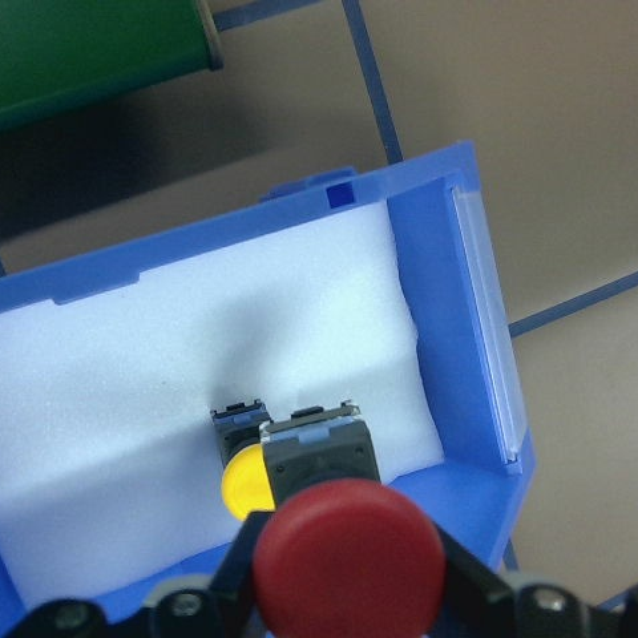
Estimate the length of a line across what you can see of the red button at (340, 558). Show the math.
True size ≈ 4.0 cm
Opposite edges: (254, 558), (443, 558)
Size in pixels = 443 - 254 = 189 px
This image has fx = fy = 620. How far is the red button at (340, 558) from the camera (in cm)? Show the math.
Distance = focal length · true size / size in pixels = 620 · 4.0 / 189 = 13.1 cm
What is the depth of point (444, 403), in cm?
37.0
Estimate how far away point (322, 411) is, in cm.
20.7
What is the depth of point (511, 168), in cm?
39.4
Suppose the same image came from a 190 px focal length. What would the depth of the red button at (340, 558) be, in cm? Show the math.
Distance = focal length · true size / size in pixels = 190 · 4.0 / 189 = 4.0 cm
